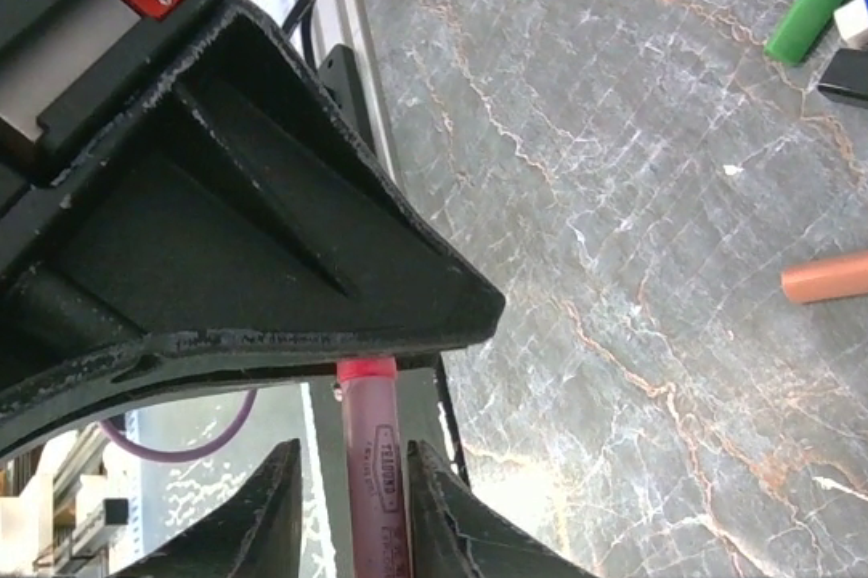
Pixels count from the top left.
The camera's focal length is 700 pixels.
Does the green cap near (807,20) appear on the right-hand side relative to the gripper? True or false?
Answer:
True
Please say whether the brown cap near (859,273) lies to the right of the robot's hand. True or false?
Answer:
True
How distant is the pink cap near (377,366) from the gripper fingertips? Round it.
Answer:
0.03 meters
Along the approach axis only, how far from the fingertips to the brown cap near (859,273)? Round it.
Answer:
0.07 meters
